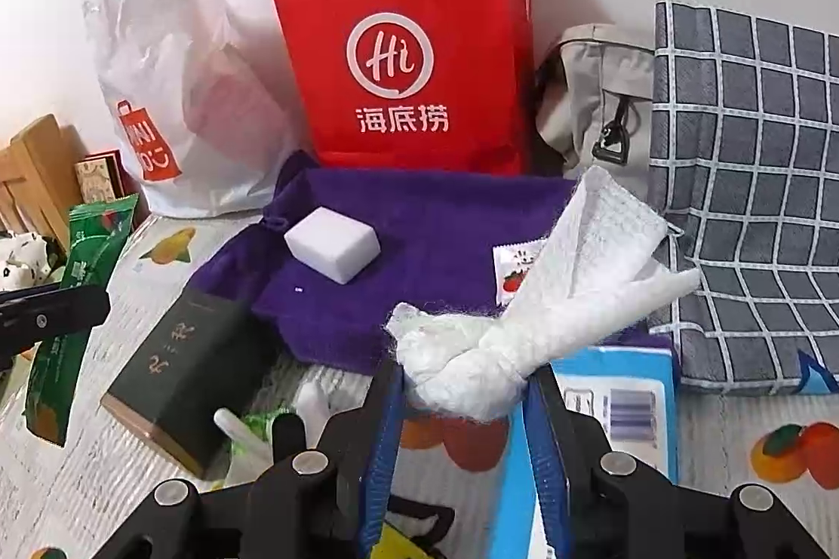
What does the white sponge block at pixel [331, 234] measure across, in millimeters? 56
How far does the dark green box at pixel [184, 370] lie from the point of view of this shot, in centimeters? 26
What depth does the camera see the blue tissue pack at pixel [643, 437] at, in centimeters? 21
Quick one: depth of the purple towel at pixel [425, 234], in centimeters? 43
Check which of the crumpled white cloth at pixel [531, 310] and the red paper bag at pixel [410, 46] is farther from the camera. red paper bag
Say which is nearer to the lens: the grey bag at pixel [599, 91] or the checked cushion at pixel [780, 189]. checked cushion
